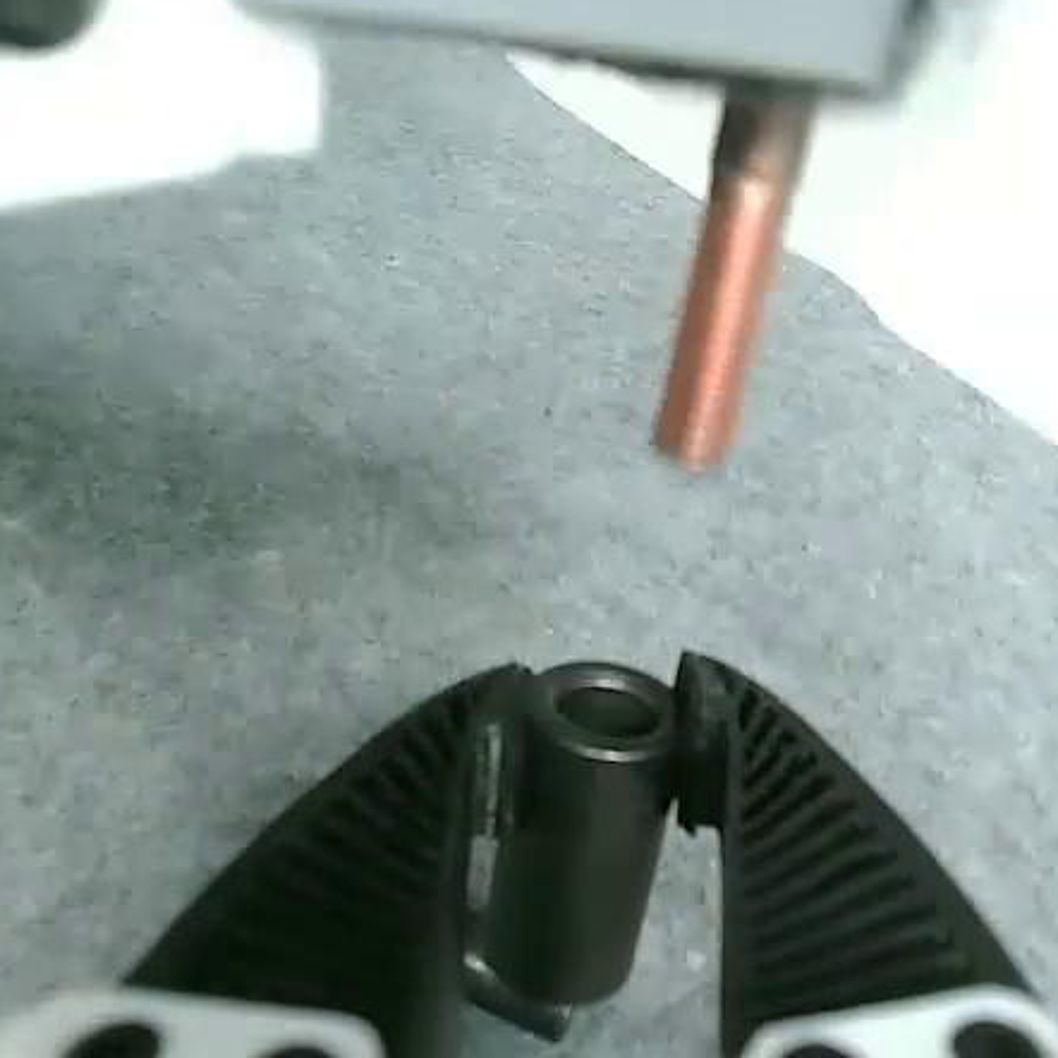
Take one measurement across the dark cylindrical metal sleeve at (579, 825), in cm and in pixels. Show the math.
Physical span: about 3.9 cm
Edge pixels: (557, 1001), (600, 666)
Span in the image = sqrt((600 - 557)^2 + (1001 - 666)^2) = 338 px
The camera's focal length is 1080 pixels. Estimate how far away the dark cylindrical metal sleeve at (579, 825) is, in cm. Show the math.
Depth = focal length * physical span / span in the image = 1080 * 3.9 / 338 = 12.5 cm
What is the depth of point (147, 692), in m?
0.239
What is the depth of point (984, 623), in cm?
35.5
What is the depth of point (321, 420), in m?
0.332
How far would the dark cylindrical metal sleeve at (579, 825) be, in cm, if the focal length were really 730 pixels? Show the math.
Depth = focal length * physical span / span in the image = 730 * 3.9 / 338 = 8.4 cm
